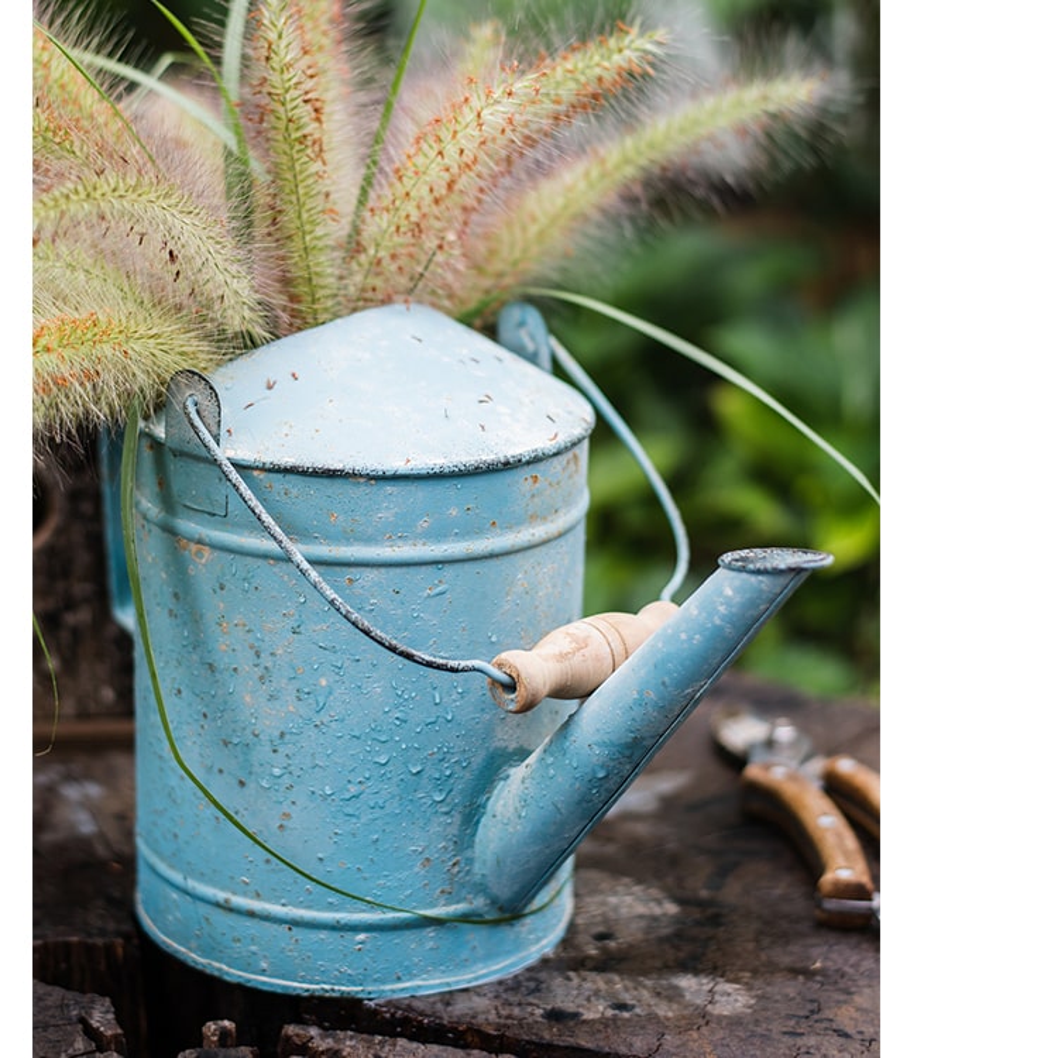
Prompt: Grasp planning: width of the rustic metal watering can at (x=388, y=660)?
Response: ~23.6 centimetres.

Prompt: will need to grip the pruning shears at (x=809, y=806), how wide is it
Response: ~5.4 centimetres.

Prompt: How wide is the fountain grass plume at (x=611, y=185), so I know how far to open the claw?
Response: ~3.4 centimetres.

